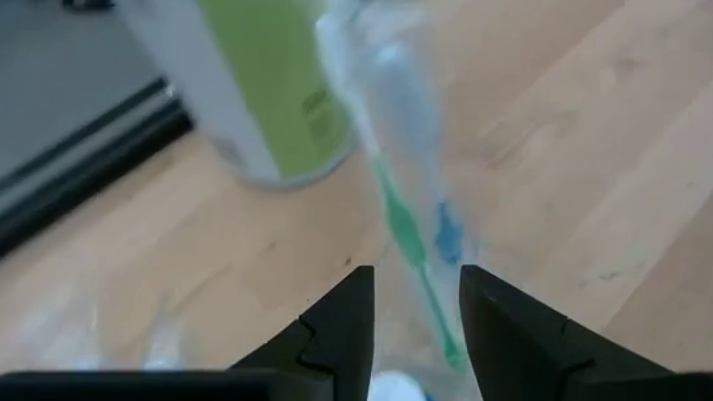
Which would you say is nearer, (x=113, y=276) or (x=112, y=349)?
(x=112, y=349)

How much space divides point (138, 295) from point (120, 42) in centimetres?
185.9

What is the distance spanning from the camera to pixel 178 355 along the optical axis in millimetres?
252

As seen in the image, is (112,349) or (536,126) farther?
(536,126)

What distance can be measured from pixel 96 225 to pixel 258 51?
19.2 cm

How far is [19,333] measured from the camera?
271 millimetres

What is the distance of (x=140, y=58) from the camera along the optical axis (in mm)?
1718

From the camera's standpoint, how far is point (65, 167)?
30.7 cm

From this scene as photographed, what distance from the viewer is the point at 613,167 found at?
0.278 meters

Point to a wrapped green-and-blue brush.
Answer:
[404, 201]

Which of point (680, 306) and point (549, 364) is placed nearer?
point (549, 364)

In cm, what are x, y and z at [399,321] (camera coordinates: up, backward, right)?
(-7.0, -24.6, 2.5)

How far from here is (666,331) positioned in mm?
225

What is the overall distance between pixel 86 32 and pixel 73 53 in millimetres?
124

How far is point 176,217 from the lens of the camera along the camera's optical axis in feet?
0.983

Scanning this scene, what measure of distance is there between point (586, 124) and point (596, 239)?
0.298ft

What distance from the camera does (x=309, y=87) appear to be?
0.230 metres

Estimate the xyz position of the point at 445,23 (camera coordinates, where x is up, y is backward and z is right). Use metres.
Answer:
(0.153, -0.364, 0.077)
